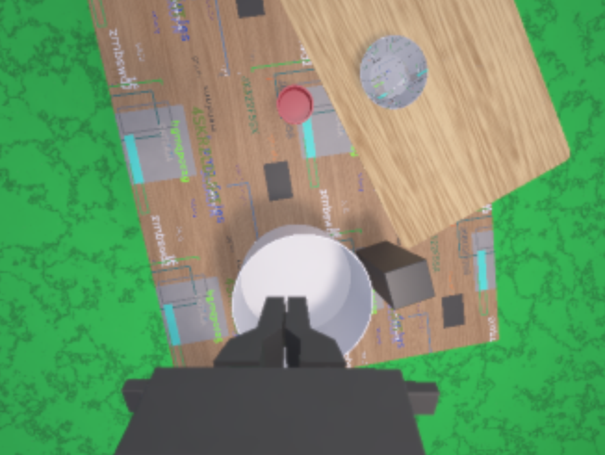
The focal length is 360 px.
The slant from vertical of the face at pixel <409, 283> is 90 degrees.
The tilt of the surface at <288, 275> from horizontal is 0 degrees.
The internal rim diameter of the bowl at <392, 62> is 9.7 centimeters.
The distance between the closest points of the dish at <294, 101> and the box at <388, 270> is 21.3 centimeters.
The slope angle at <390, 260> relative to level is 89 degrees.
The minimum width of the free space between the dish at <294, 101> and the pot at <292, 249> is 14.8 centimeters.
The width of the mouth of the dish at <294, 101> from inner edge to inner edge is 4.9 centimeters.
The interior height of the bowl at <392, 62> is 2.0 centimeters.
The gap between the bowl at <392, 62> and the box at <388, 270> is 19.7 centimeters.
